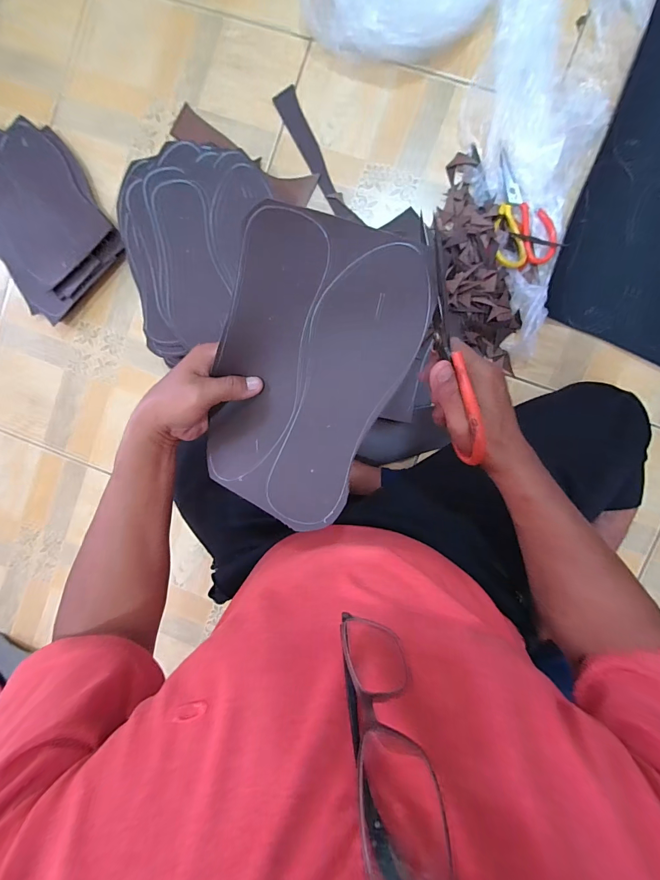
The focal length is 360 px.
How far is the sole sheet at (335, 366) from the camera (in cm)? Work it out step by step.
Opposite edges: (352, 221), (277, 519)
True size across the view ≈ 27.4 cm
Apparent size = √((352 - 277)² + (519 - 221)²) = 307 px
Depth = focal length · true size / apparent size = 360 · 27.4 / 307 = 32.1 cm
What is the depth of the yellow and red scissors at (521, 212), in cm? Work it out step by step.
Opposite edges: (503, 150), (508, 269)
True size across the view ≈ 18.3 cm
Apparent size = √((508 - 503)² + (269 - 150)²) = 119 px
Depth = focal length · true size / apparent size = 360 · 18.3 / 119 = 55.4 cm
